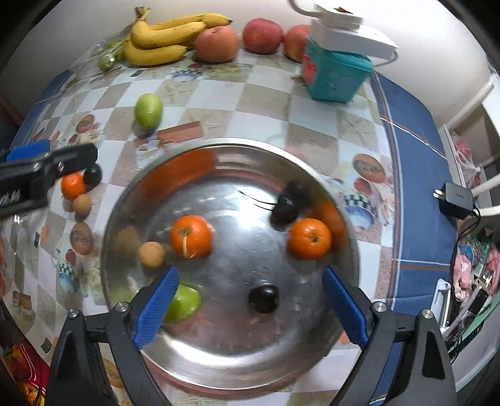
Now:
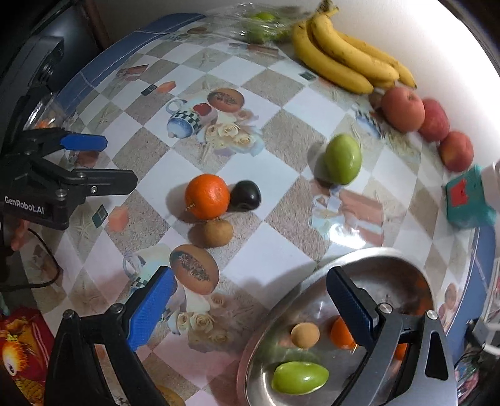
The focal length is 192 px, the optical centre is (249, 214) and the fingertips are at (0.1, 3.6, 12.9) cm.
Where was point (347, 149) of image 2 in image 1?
[141, 104]
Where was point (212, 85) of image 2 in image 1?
[77, 120]
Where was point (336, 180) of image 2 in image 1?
[148, 129]
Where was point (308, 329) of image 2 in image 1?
[145, 247]
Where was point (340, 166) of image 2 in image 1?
[141, 118]
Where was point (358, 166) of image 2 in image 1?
[159, 109]
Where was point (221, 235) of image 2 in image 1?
[83, 204]
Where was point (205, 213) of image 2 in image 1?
[70, 195]
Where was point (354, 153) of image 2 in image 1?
[150, 103]
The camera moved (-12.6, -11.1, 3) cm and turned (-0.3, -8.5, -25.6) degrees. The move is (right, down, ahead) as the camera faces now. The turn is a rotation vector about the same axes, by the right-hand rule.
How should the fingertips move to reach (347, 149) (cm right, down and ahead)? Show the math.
Same point in image 1: (141, 104)
Lens distortion: too large to triangulate
Depth by eye ~ 15.8 cm
Right of the camera ~ 9.3 cm
Down from the camera ~ -6.2 cm
From the fingertips = (right, down, depth) - fingertips = (9.3, -6.2, 15.8) - (0.1, 3.6, 12.9) = (9.2, -9.8, 2.9) cm
Would closing now pinch that exact spot? no
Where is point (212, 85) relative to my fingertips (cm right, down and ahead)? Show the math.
Same point in image 1: (77, 120)
Lens distortion: too large to triangulate
Depth by eye ~ 21.9 cm
Right of the camera ~ -5.1 cm
Down from the camera ~ -18.0 cm
From the fingertips = (right, down, depth) - fingertips = (-5.1, -18.0, 21.9) - (0.1, 3.6, 12.9) = (-5.2, -21.6, 9.0) cm
Would closing now pinch that exact spot? no
